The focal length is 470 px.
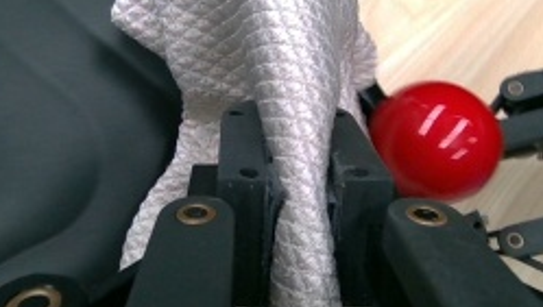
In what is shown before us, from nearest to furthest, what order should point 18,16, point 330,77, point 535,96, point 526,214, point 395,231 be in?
point 395,231 < point 330,77 < point 18,16 < point 535,96 < point 526,214

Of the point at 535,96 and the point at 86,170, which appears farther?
the point at 535,96

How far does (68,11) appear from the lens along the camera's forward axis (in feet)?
0.399

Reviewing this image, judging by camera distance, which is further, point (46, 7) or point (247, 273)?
point (46, 7)

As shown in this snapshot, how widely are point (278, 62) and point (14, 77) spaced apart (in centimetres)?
7.3

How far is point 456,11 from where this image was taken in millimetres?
312

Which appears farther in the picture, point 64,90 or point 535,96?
point 535,96

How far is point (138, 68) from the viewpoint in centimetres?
12.1

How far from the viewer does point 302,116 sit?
0.089 m

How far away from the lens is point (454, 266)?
64 mm

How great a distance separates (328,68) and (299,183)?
0.93 inches

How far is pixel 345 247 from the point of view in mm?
86

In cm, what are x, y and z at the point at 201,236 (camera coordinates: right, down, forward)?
(-1.0, 1.2, 6.9)

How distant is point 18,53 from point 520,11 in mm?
309

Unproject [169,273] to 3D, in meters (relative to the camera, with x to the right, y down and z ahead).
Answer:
(-0.013, 0.015, 0.061)

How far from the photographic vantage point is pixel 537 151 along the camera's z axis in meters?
0.172

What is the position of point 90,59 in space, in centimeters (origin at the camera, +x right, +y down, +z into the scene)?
(-5.0, -2.6, 12.6)

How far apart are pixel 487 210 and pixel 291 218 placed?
209 mm

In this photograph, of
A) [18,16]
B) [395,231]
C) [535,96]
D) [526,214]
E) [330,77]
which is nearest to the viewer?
[395,231]

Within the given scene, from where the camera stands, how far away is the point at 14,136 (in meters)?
0.117

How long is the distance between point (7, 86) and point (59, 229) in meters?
0.040

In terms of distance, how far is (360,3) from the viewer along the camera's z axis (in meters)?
0.312
